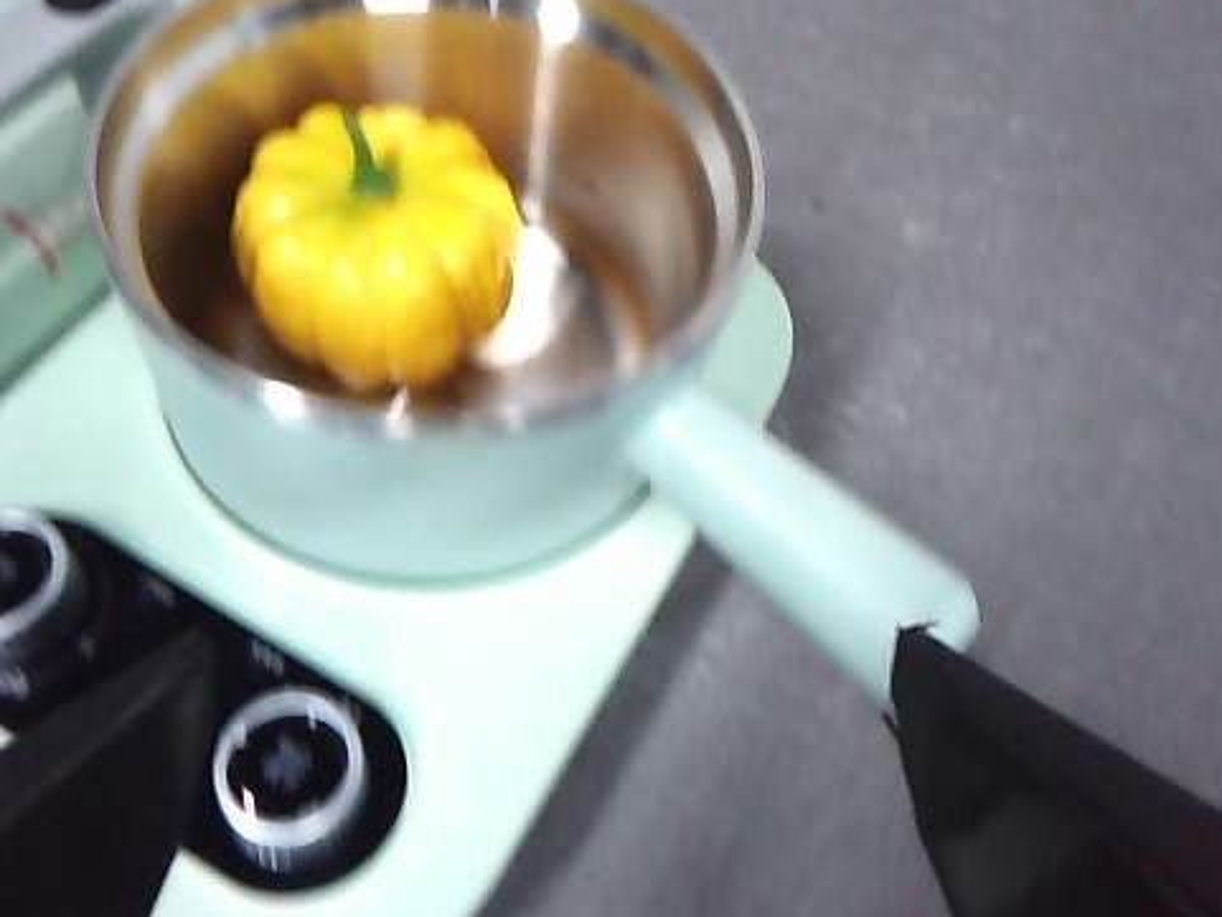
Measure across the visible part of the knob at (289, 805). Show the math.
Actual size ≈ 3.9 cm
Edge pixels: (289, 689), (289, 872)
Apparent size = 872 - 689 = 183 px
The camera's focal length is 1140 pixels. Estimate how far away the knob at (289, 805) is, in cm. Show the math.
Distance = focal length × actual size / apparent size = 1140 × 3.9 / 183 = 24.3 cm
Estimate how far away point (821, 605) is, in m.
0.243
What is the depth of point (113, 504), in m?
0.305
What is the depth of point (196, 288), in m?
0.300
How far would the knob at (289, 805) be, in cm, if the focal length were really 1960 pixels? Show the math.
Distance = focal length × actual size / apparent size = 1960 × 3.9 / 183 = 41.8 cm
